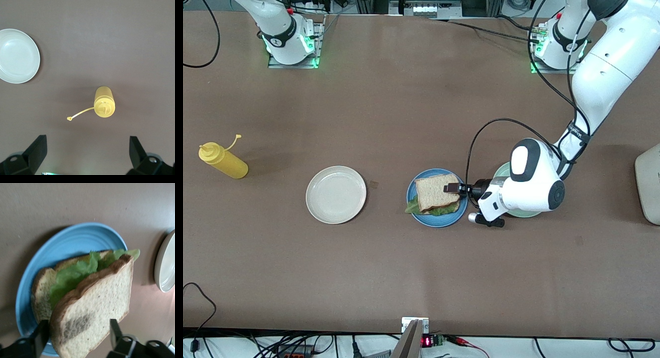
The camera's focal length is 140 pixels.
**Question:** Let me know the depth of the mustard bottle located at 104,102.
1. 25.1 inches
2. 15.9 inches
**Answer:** 2

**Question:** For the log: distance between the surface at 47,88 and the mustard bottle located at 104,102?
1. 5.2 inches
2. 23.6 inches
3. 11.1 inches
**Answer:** 3

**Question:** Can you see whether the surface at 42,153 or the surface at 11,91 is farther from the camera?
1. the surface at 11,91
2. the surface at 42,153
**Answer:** 1

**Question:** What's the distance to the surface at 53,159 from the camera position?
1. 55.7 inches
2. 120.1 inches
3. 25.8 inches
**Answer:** 3

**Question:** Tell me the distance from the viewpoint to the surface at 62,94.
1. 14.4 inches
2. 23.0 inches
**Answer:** 2

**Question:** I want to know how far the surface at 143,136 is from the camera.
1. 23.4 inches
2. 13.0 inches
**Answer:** 1

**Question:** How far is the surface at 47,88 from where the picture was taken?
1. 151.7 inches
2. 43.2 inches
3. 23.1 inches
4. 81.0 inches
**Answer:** 3

